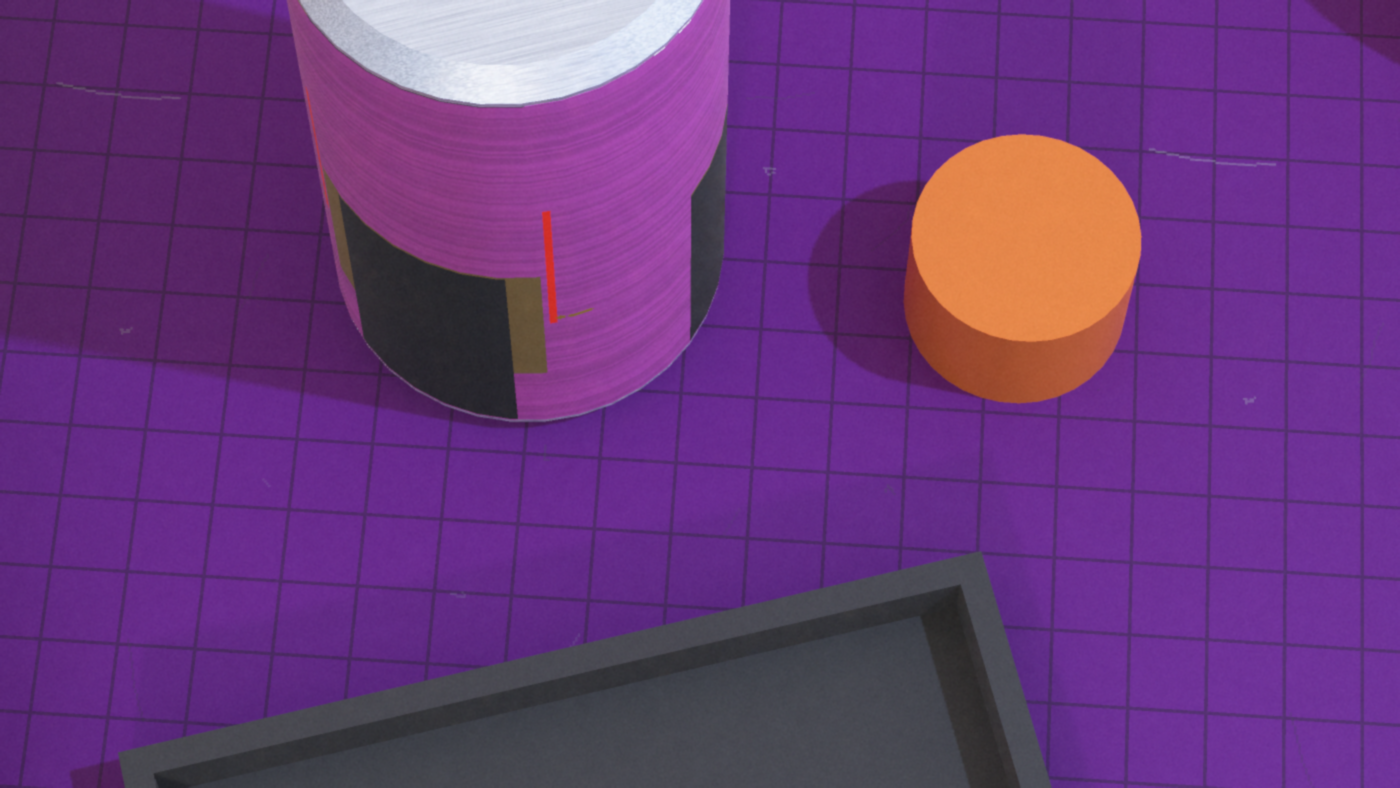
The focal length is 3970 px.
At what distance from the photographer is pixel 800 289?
676 mm

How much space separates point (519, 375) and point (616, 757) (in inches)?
2.51

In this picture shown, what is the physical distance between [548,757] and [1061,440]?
10.2 centimetres

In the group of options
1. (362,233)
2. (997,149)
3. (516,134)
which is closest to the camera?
(516,134)

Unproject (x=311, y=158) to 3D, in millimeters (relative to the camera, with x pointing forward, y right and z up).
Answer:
(686, -67, 41)

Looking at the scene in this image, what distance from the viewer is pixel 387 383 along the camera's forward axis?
66.9 centimetres

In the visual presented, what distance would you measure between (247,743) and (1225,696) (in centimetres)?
15.9

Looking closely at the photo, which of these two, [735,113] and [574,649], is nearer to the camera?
[574,649]

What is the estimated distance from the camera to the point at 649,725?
25.27 inches

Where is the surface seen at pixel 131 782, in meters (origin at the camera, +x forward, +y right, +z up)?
(0.627, -0.090, -0.061)

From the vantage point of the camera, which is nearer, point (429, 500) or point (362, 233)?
point (362, 233)

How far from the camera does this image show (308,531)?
65.8 cm

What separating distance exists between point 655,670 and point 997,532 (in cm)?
6.3

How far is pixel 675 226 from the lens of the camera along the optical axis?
619mm

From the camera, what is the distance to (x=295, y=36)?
0.586m

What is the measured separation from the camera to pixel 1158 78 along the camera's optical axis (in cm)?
69.3

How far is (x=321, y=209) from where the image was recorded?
0.682 m
